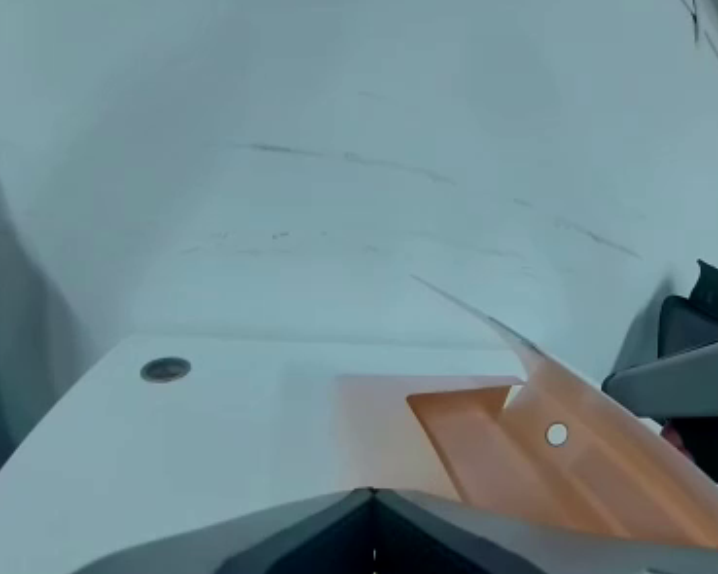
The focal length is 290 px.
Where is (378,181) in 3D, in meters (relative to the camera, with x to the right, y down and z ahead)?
(0.031, -0.176, 0.489)

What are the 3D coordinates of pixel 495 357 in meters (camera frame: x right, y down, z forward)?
(0.294, 0.144, 0.579)

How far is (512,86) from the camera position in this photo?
1.611ft

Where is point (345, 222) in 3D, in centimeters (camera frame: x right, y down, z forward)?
(-2.3, -10.7, 49.3)

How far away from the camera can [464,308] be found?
0.575 meters

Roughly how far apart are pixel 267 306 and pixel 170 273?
171mm

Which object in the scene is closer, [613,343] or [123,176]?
[123,176]

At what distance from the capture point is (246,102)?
1.364 ft

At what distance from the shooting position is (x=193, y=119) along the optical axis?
0.403m

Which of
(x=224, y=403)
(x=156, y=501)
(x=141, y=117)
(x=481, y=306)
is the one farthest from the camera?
(x=481, y=306)

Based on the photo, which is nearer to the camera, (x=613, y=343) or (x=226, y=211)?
(x=226, y=211)

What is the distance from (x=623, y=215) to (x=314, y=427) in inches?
34.97

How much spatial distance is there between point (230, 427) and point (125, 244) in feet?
1.169

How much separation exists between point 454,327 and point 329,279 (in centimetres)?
27.4

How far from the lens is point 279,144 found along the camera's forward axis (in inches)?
17.42

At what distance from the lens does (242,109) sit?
41.7cm

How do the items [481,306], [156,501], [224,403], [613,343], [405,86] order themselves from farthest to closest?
[613,343] > [481,306] > [405,86] > [224,403] > [156,501]

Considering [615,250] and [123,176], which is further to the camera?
[615,250]

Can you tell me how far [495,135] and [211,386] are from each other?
0.627m

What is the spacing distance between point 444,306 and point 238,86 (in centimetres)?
51.8

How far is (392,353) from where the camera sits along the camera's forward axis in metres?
0.525

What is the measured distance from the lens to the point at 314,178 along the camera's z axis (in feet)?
1.529

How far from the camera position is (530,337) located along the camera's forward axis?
0.630m
